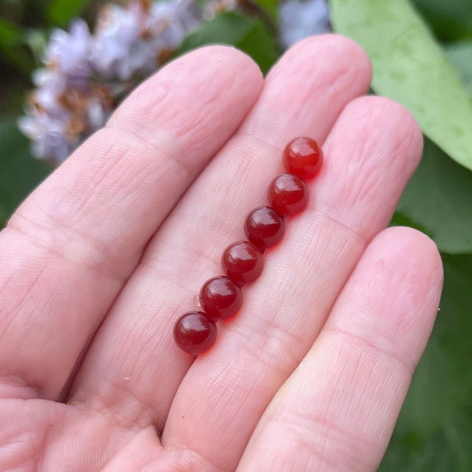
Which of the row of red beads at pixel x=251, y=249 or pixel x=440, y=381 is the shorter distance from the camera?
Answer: The row of red beads at pixel x=251, y=249, it seems.
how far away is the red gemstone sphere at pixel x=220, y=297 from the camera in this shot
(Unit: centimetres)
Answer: The depth is 15.6 cm.
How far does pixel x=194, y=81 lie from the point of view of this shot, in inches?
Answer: The camera is 6.6 in from pixel x=194, y=81.
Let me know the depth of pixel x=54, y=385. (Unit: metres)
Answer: Maybe 0.151 m.
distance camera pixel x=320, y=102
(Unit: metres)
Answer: I'd say 0.170 m.
